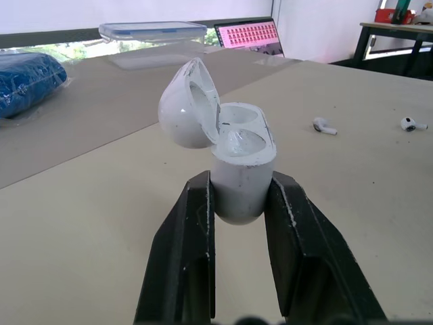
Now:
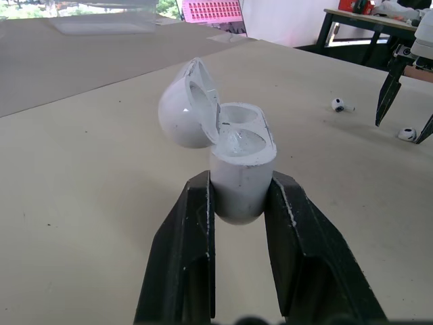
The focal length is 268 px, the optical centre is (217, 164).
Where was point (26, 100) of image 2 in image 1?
[103, 135]
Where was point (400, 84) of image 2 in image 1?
out of view
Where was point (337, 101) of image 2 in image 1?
[408, 120]
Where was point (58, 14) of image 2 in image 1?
[117, 52]
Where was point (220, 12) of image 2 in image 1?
[257, 36]
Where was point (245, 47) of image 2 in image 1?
[291, 69]
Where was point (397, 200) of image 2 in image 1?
out of view
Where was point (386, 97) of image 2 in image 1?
out of view
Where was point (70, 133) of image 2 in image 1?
[148, 166]
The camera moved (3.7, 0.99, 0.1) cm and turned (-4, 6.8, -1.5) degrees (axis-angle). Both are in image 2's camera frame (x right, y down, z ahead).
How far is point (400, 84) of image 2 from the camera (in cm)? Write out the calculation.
Same point in image 1: out of view, so can't triangulate
Depth by eye: about 27.7 cm
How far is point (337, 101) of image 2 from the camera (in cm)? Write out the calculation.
Same point in image 1: (408, 120)
Lens distortion: small
Corrected for the turn = (408, 120) rotated by (4, -6.8, 1.5) degrees = (367, 109)
Shift in x = 367 - 337 = 30 px
Pixels from centre = 367 - 217 = 150 px
Depth = (focal length * move right - pixels from centre * move ahead) / shift = (268 * 3.7 - 150 * 0.1) / 30 = (991.6 - 15) / 30 = 976.6 / 30 = 32.6 cm
